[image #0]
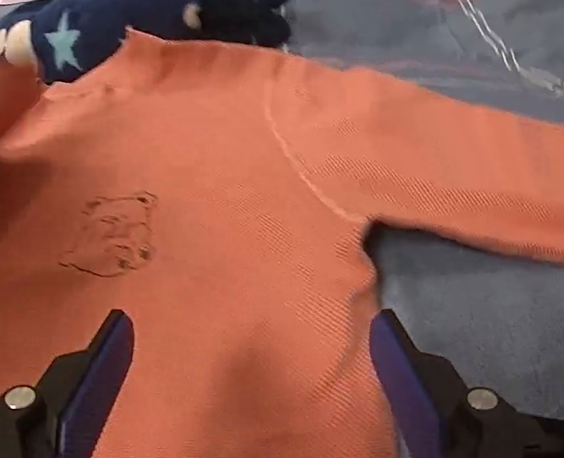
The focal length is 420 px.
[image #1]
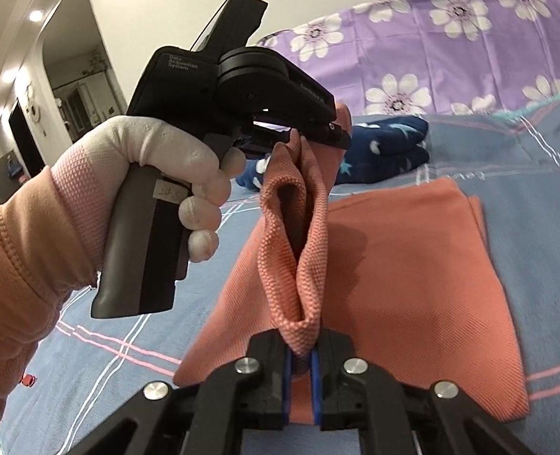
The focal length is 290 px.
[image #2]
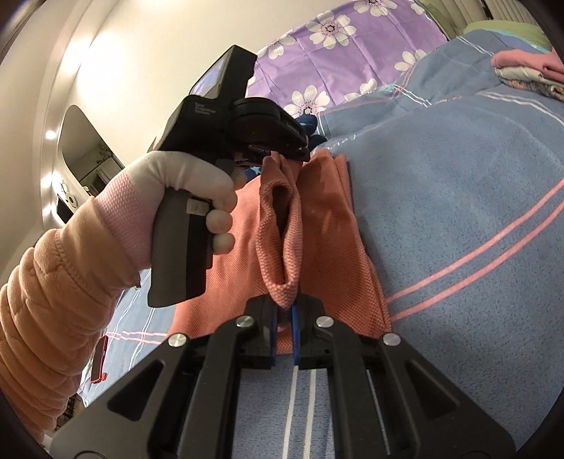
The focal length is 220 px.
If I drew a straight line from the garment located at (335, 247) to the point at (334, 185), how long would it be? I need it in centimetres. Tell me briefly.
Around 7.7 cm, point to point.
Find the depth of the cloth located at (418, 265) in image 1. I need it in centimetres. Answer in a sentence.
Its depth is about 22.0 cm.
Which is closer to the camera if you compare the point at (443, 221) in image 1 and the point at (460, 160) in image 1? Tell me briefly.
Looks like the point at (443, 221) in image 1.
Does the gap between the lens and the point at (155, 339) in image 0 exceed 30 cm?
no
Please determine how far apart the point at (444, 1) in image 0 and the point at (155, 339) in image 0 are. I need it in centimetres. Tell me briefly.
66.1 cm or so.
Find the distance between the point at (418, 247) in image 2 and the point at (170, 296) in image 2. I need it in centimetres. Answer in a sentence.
It comes to 17.1 cm.
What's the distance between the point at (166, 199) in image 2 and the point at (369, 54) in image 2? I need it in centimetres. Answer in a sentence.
It's about 110.4 cm.
